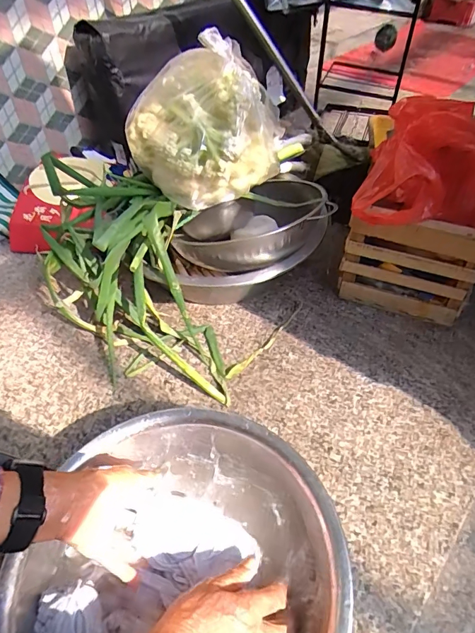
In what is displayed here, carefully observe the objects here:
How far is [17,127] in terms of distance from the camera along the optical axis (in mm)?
1065

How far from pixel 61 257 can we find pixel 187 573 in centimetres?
52.4

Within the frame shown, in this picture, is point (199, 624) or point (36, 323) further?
point (36, 323)

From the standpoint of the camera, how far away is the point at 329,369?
2.316ft

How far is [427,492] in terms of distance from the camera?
0.564m

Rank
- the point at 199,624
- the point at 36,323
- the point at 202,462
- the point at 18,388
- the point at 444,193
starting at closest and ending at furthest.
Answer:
1. the point at 199,624
2. the point at 202,462
3. the point at 444,193
4. the point at 18,388
5. the point at 36,323

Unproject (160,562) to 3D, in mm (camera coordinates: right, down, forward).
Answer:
(-91, 290, 485)

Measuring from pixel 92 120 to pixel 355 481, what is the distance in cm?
119.5

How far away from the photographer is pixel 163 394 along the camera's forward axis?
0.687m

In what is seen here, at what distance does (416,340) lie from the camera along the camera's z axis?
73.9 centimetres

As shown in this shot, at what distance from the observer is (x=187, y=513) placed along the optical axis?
523 millimetres

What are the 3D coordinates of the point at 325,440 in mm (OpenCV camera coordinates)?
(133, 187, 621)

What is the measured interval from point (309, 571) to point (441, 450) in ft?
0.898

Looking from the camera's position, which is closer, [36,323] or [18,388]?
[18,388]

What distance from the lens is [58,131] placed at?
1145mm

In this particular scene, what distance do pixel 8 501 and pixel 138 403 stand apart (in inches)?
12.54

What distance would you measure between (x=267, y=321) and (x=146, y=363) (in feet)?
0.786

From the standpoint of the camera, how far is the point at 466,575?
0.516 metres

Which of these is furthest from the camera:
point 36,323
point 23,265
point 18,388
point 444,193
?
point 23,265

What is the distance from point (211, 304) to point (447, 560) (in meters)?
0.542

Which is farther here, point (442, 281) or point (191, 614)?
point (442, 281)

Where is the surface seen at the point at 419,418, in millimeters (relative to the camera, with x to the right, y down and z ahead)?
(281, 158, 637)

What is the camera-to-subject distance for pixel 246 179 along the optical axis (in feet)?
2.299
